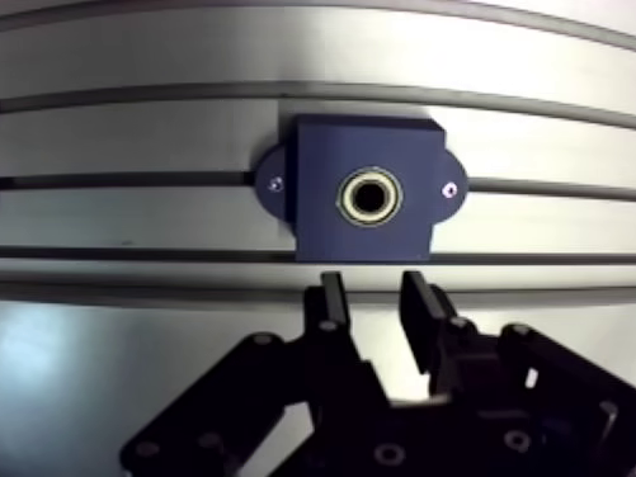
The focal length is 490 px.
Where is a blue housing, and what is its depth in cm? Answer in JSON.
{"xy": [316, 152], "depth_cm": 23.6}
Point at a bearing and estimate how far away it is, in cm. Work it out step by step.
Position in the image: (370, 175)
Edge pixels: (348, 219), (392, 175)
Apparent size = √((392 − 348)² + (219 − 175)²) = 62 px
Physical size ≈ 3.2 cm
Distance = focal length × physical size / apparent size = 490 × 3.2 / 62 = 25.3 cm
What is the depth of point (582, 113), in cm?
25.0
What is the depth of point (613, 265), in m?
0.295
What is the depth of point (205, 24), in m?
0.228
